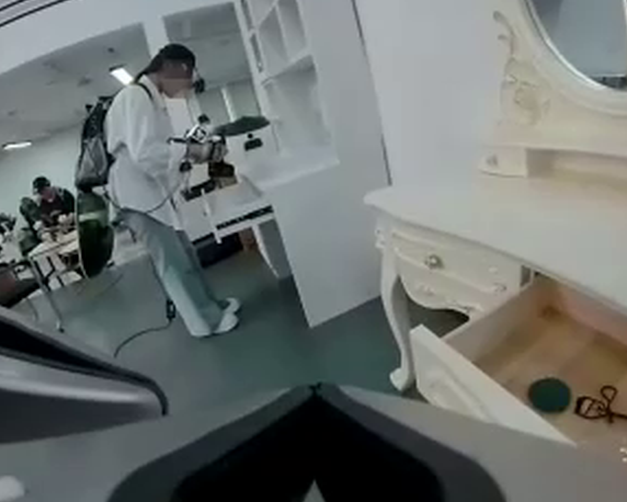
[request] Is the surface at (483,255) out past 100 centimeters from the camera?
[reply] nope
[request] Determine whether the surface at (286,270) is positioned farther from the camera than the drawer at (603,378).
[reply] yep
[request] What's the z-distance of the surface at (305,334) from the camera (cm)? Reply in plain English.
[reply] 161.1 centimeters or so.
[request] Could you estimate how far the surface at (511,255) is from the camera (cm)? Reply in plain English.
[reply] I'd estimate 47.1 centimeters.
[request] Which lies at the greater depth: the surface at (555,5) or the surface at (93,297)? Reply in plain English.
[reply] The surface at (93,297) lies farther out.
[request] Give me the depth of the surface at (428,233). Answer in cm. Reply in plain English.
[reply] It's 66.1 centimeters away.
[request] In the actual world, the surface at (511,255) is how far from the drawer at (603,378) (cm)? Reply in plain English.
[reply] I get 22.5 centimeters.
